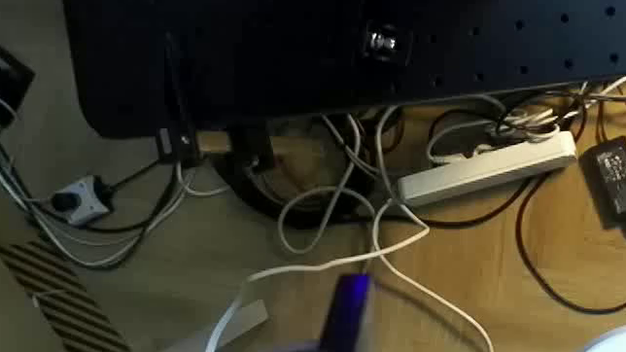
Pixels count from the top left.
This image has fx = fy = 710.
depth from camera for the black perforated plate near (507, 18)
Answer:
About 0.47 m from the camera.
the camera and the surface at (25, 250) less than 4 m apart?
Answer:
Yes
Would the surface at (546, 270) be more than 0.66 m from the camera in this shot?
Answer:
Yes
What depth does the camera see the surface at (127, 311) at?
Answer:
Approximately 1.56 m.
How far off is the surface at (440, 150) from the black perforated plate near (507, 18)?
Answer:
Estimated: 0.80 m.
Find out if the surface at (361, 227) is farther than 2 m from the camera
Answer:
No
